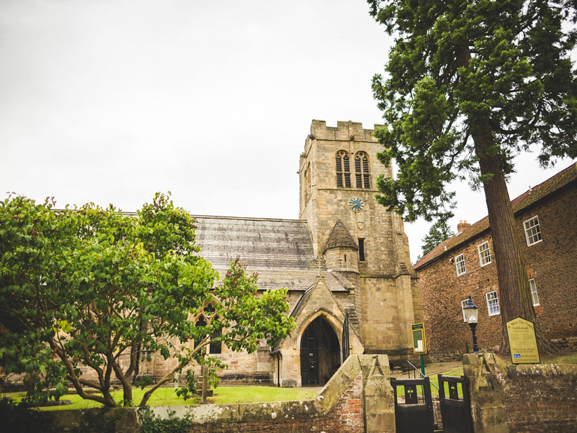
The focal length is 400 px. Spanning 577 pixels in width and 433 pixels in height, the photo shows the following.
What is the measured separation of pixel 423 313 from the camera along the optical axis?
36686 millimetres

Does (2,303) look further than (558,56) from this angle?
No

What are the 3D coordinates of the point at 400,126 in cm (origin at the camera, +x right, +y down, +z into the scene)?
(505, -405, 1793)

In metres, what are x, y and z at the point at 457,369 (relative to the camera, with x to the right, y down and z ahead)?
(7.33, 6.61, 17.11)

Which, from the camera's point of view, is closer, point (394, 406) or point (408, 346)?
point (394, 406)

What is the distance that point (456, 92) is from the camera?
1549 centimetres

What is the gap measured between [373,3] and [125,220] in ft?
51.1

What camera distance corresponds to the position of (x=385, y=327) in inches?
1052

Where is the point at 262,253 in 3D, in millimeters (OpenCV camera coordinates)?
(-1862, 2621, 28379)

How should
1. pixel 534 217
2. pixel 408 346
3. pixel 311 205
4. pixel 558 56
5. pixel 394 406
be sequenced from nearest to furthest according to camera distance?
pixel 394 406 → pixel 558 56 → pixel 534 217 → pixel 408 346 → pixel 311 205

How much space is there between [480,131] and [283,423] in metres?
13.4

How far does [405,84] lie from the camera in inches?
741

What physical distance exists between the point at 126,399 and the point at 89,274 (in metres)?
3.64

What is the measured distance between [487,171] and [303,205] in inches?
794

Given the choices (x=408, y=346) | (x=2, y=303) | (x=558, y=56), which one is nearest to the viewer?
(x=2, y=303)

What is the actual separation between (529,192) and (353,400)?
21.3 m

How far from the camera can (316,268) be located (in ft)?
90.6

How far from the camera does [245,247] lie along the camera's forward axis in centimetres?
2880

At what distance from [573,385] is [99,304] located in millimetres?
12906

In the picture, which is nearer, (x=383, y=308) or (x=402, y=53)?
(x=402, y=53)

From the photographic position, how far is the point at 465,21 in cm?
1598

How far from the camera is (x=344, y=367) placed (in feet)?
32.6

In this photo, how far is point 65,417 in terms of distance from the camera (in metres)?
8.61
